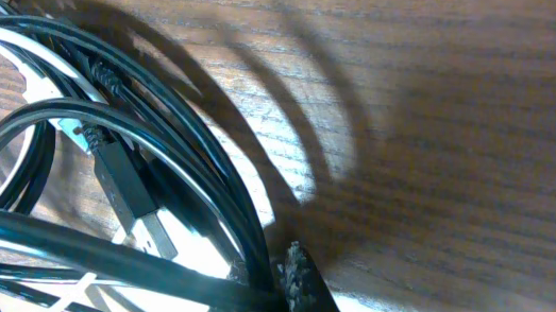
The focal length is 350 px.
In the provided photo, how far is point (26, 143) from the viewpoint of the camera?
0.115 meters

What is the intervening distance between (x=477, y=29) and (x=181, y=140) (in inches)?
2.88

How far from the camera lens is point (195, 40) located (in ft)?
0.302

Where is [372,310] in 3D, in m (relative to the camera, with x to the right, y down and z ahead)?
(0.025, 0.041, 0.092)

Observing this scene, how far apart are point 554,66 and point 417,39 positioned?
0.086 ft

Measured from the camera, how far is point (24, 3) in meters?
0.107

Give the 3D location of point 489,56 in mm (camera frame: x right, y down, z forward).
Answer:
(44, -21, 73)

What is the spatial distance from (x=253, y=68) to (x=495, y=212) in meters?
0.066

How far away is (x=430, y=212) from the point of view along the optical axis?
8.2 centimetres

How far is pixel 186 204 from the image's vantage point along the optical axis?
0.336 ft

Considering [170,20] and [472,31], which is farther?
[170,20]

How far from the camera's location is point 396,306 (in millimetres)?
89

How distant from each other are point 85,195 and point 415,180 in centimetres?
10.6

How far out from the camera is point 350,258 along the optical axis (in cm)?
9.1

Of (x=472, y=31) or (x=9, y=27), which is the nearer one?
(x=472, y=31)

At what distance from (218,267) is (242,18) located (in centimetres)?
7.2

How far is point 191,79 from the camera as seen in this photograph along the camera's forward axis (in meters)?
0.094

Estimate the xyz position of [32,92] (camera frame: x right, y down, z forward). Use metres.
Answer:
(-0.081, -0.021, 0.110)

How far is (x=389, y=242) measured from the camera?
87mm

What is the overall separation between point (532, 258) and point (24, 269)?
6.48 inches

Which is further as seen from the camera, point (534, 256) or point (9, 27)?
point (9, 27)
